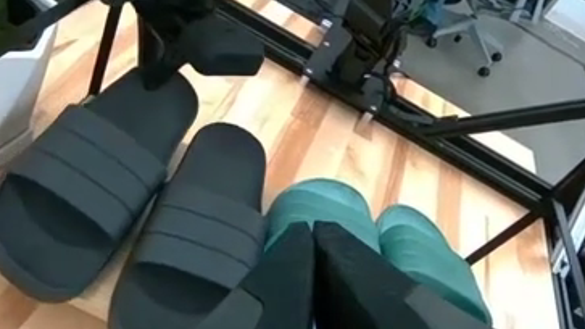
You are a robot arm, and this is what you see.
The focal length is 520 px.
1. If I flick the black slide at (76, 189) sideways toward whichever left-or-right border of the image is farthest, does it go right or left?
right
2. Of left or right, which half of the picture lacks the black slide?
right
